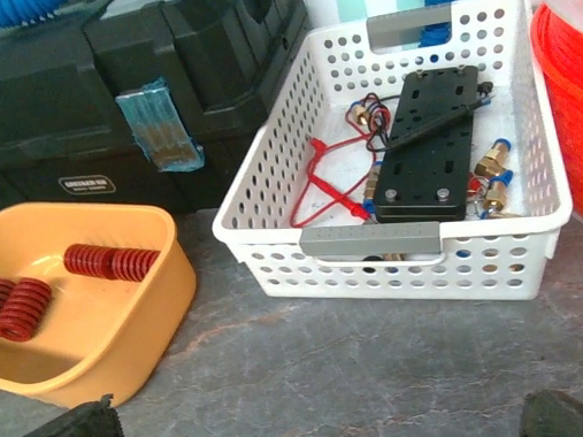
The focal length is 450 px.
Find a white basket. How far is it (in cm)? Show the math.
Position in the image: (489, 259)
Edge pixels: (222, 205), (556, 136)
Size in pixels = √((556 - 222)² + (205 - 136)²) = 341 px
Actual size ≈ 20.7 cm
Depth = focal length · actual size / size in pixels = 450 · 20.7 / 341 = 27.3 cm
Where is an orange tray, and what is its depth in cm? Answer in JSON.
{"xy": [127, 342], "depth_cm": 29.5}
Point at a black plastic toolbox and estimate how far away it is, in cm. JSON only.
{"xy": [32, 119], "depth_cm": 37.0}
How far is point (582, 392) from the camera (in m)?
0.241
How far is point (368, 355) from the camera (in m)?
0.291
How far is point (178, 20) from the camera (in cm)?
29.7
